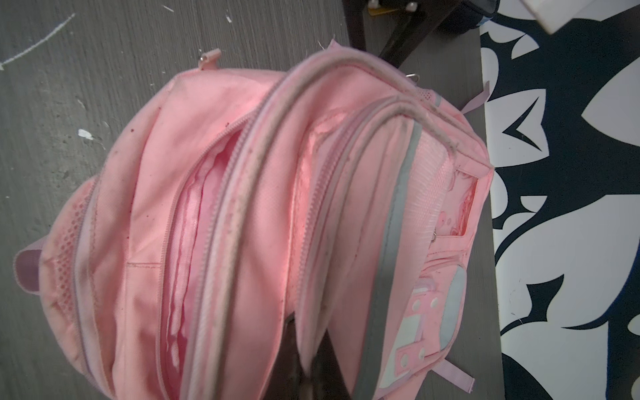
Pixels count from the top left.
Depth of point (228, 274) from the viewer? Report lengths in centimetres. No need to be exact. Tell me briefly.
The camera sees point (228, 274) at a depth of 7 cm.

distance camera point (452, 262)
Report lengths in centimetres. No need to be exact. Tell me briefly.
The distance from the camera to point (452, 262) is 27 cm.

What's the distance from my viewpoint to point (321, 361)? Report lengths in centimetres. No need to be exact. Tell me briefly.
The image puts point (321, 361) at a depth of 7 cm.

Between point (168, 247) and point (228, 15), which is nearer the lens? Use a full sentence.
Of the two, point (228, 15) and point (168, 247), the one nearest the camera is point (168, 247).

